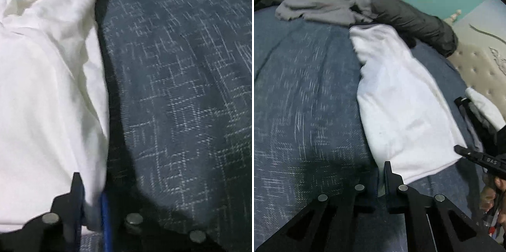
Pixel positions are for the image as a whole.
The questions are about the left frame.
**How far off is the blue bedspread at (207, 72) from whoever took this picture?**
13.0 cm

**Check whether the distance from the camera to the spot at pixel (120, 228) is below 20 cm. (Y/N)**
Y

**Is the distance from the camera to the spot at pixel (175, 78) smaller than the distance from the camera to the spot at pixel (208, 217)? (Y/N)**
N

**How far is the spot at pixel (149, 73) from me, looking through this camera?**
14.5 cm

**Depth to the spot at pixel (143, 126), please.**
13.1 cm

